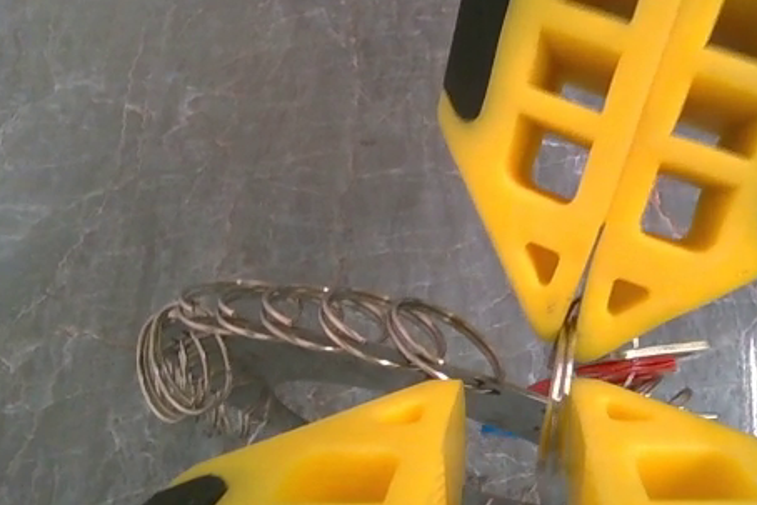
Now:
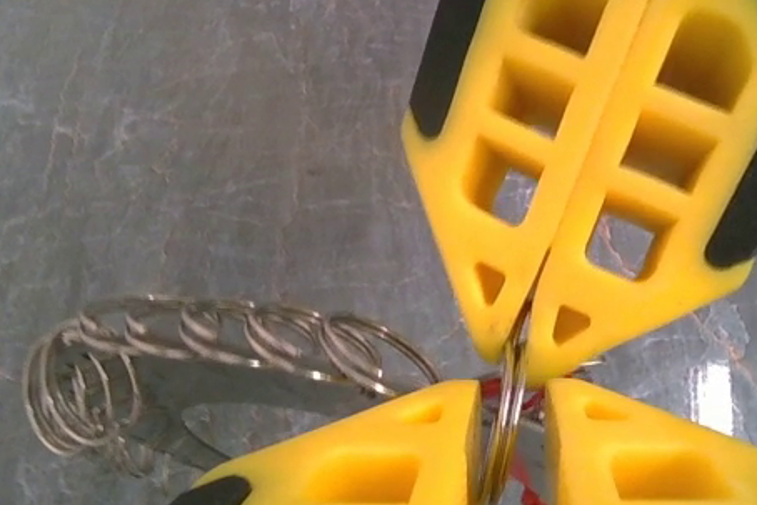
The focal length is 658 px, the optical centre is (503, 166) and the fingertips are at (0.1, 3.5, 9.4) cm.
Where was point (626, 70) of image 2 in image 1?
[675, 34]
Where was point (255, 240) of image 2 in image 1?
[313, 209]
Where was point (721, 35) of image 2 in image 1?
out of view
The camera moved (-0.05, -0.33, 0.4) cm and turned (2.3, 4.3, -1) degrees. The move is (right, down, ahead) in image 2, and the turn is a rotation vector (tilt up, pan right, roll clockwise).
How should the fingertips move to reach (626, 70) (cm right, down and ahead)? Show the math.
Same point in image 1: (675, 34)
Lens distortion: small
Without the rotation = (675, 34) rotated by (-2.3, -4.3, 1) degrees = (624, 66)
Disparity in y = 66 - 70 = -4 px, too small to triangulate
Estimated depth ≈ 8.4 cm
Right of the camera = (x - centre x) * depth / focal length = (626 - 503) * 8.4 / 658 = 1.6 cm
Down from the camera = (y - centre y) * depth / focal length = (70 - 166) * 8.4 / 658 = -1.2 cm
From the fingertips = (right, down, depth) - fingertips = (1.6, -1.2, 8.4) - (0.1, 3.5, 9.4) = (1.5, -4.7, -1.0) cm
Between the fingers? no
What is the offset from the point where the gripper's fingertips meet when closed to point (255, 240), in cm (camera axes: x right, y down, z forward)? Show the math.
Same point in image 1: (313, 209)
Lens distortion: small
Without the rotation = (313, 209) rotated by (-2.3, -4.3, 1) degrees = (256, 233)
Disparity in y = 233 - 240 = -7 px, too small to triangulate
Estimated depth ≈ 30.5 cm
Right of the camera = (x - centre x) * depth / focal length = (255 - 503) * 30.5 / 658 = -11.5 cm
Down from the camera = (y - centre y) * depth / focal length = (240 - 166) * 30.5 / 658 = 3.4 cm
From the fingertips = (right, down, depth) - fingertips = (-11.5, 3.4, 30.5) - (0.1, 3.5, 9.4) = (-11.6, -0.1, 21.1) cm
Between the fingers? no
